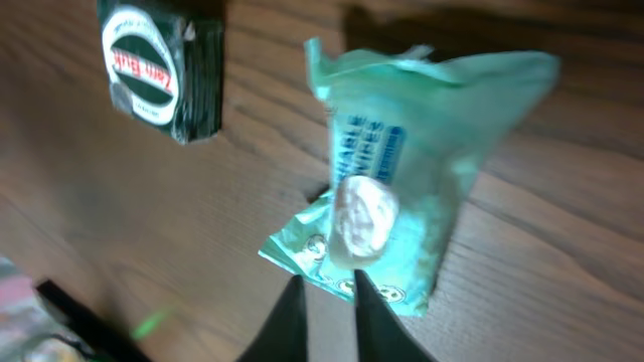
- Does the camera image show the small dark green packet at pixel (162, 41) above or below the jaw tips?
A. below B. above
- B
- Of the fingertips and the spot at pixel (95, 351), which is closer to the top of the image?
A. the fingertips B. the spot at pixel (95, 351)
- A
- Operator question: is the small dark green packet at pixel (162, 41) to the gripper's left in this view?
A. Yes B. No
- A
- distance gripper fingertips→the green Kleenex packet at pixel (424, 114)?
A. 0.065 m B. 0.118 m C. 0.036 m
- A
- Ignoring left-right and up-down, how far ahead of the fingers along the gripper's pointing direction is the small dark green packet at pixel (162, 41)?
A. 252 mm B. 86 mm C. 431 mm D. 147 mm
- B
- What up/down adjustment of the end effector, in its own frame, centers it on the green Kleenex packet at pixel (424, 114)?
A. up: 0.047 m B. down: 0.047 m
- A
